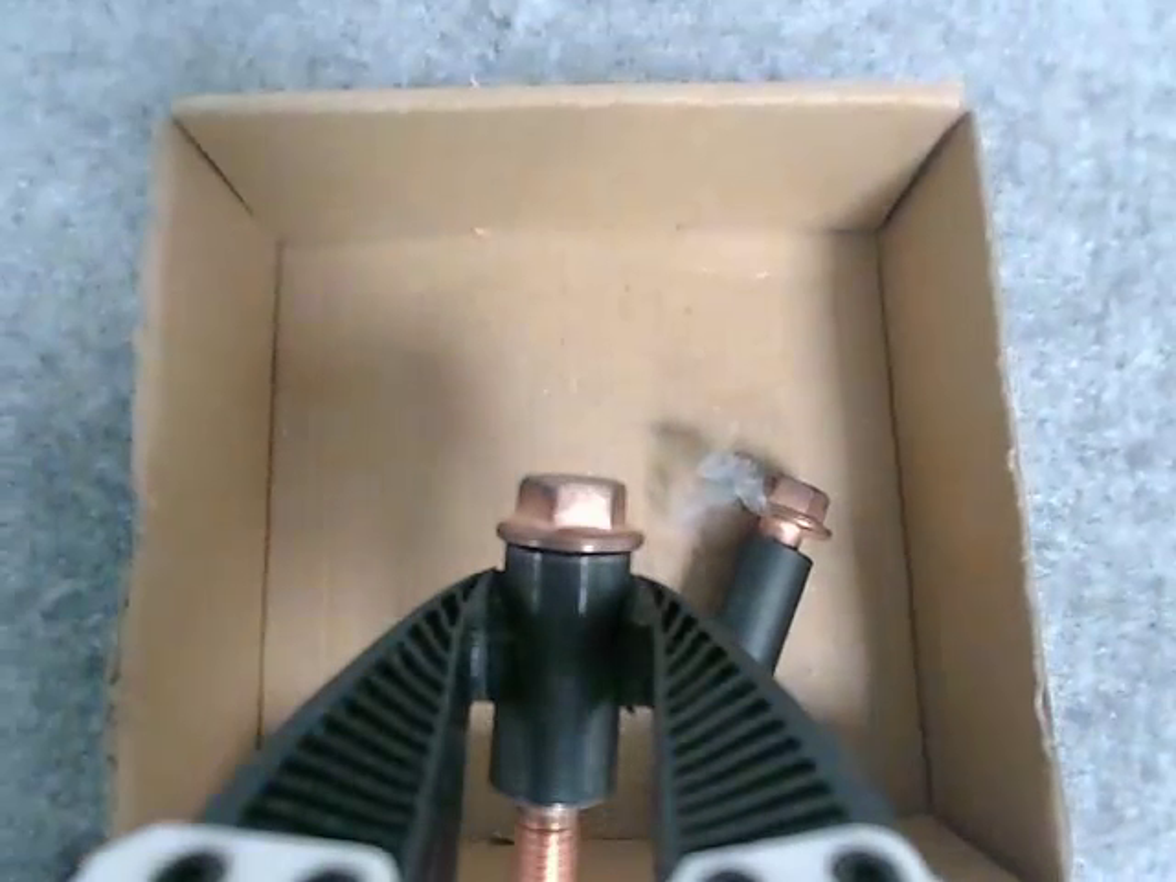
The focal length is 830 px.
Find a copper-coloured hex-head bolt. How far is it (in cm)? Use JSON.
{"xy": [565, 513], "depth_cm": 11.7}
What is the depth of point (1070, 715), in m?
0.195
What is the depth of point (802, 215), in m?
0.212
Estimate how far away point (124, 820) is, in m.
0.140
